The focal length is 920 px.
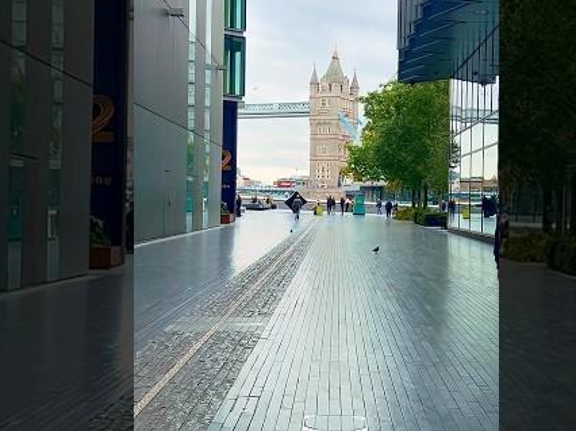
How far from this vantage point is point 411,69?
47.9 metres

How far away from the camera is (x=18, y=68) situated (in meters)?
15.6

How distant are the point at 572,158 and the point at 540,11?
3696mm

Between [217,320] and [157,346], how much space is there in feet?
6.79

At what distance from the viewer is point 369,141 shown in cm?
7812

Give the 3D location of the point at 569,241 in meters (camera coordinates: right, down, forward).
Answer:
(6.57, 0.60, 21.28)

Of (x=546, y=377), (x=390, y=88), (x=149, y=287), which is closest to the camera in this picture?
(x=546, y=377)

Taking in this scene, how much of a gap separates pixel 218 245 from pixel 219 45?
19006mm

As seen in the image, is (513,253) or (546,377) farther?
(513,253)

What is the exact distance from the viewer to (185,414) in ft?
23.4

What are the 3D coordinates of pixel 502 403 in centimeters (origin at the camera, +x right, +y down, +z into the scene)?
(176, 155, 756)

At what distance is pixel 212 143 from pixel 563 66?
25.7 m

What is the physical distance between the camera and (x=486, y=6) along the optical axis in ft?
102

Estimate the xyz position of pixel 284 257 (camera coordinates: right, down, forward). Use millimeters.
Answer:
(-87, 1111, 24507)

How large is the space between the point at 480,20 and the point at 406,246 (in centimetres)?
919

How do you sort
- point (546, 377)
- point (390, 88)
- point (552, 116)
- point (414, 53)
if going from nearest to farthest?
point (546, 377) < point (552, 116) < point (414, 53) < point (390, 88)

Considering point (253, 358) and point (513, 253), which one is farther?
point (513, 253)

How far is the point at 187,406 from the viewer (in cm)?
742

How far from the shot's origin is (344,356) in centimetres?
966

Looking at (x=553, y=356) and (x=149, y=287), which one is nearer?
(x=553, y=356)

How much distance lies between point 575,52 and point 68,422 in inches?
658

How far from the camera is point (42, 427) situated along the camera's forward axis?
263 inches

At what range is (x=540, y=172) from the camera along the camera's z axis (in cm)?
2239
